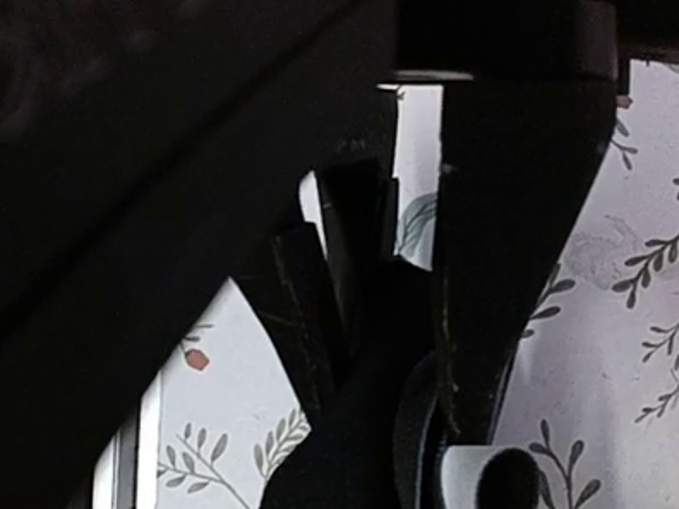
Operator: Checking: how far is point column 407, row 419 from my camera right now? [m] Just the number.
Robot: 0.100
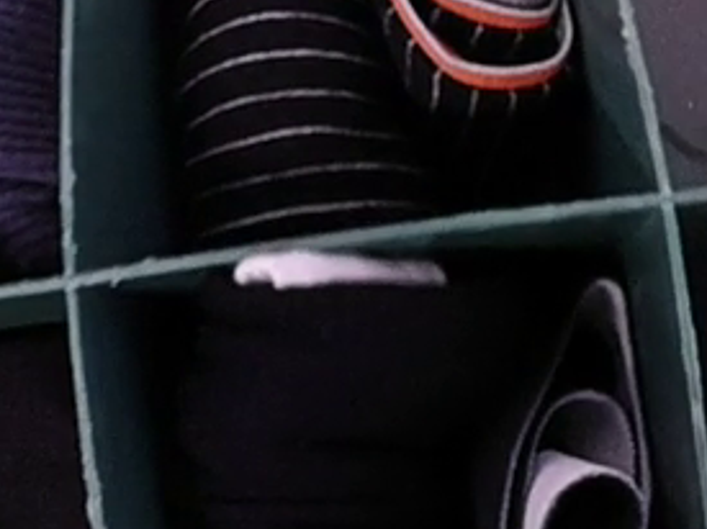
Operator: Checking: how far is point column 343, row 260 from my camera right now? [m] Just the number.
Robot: 0.083
